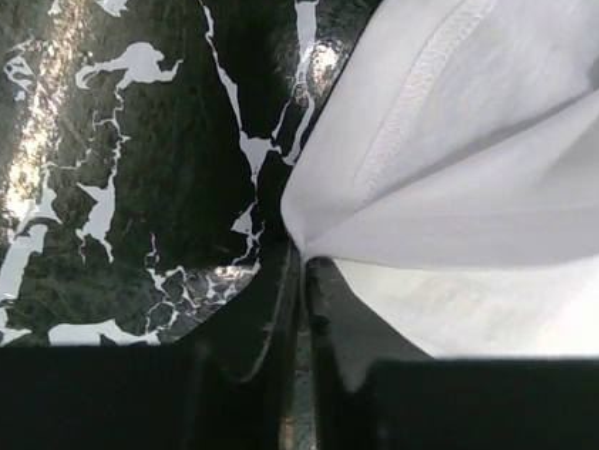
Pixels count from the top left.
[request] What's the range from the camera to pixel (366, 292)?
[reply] Maybe 11.0 centimetres.
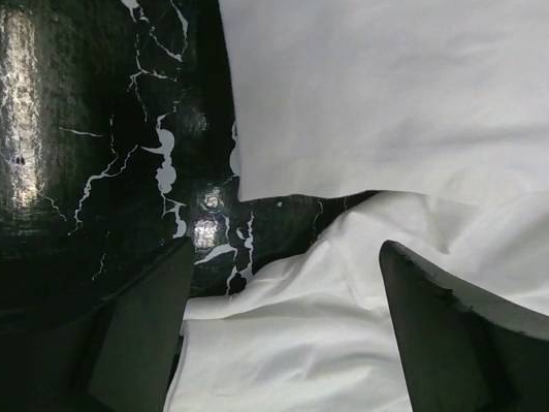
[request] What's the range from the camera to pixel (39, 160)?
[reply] Maybe 16.1 centimetres.
